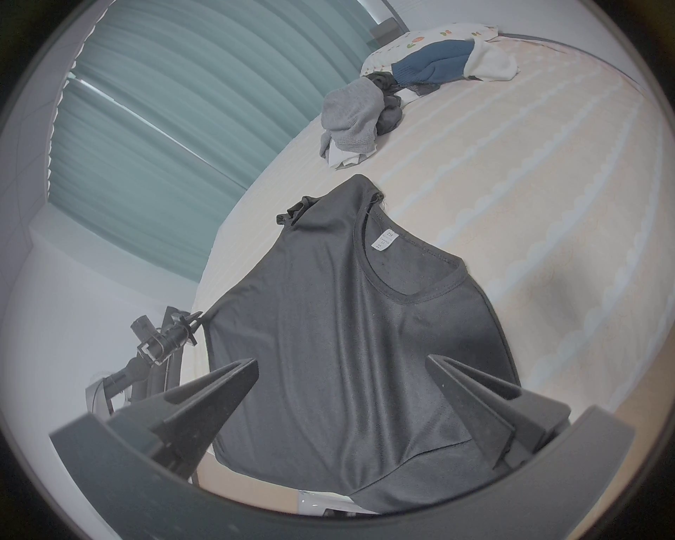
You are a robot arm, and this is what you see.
Operator: How far from the camera would you say the spot at [194, 145] is?
[A] 546 millimeters
[B] 1038 millimeters
Robot: [B] 1038 millimeters
Operator: How far from the camera would you say the spot at [465, 166] is?
[A] 183 millimeters
[B] 387 millimeters
[C] 86 millimeters
Robot: [A] 183 millimeters
Operator: How far from the camera would you say the spot at [192, 175] is?
[A] 271 millimeters
[B] 1211 millimeters
[C] 735 millimeters
[D] 446 millimeters
Robot: [B] 1211 millimeters
